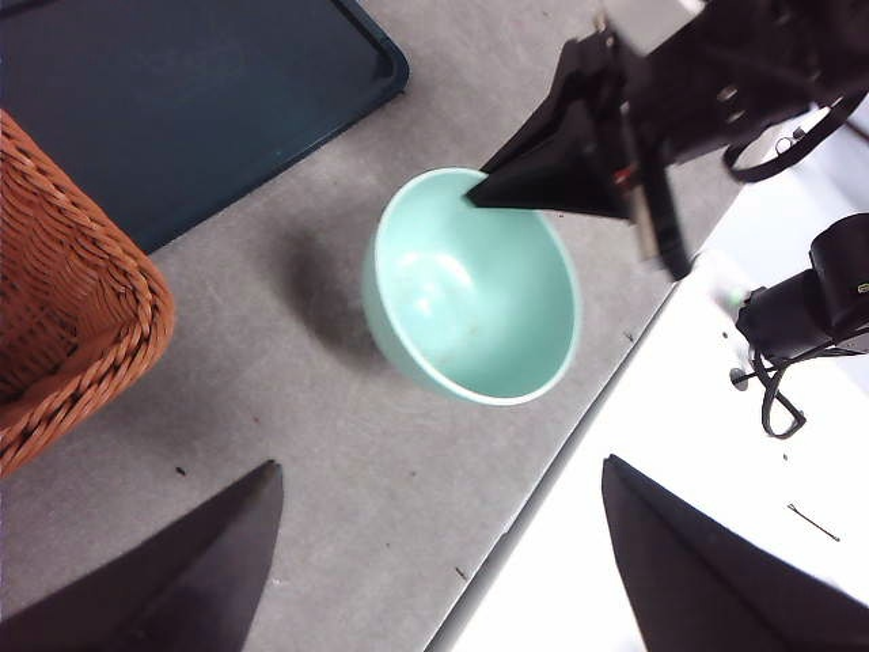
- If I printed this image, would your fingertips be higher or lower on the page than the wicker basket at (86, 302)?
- Lower
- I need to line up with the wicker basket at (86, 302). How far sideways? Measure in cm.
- Left 16.2 cm
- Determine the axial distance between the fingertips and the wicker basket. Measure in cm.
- 15.9 cm
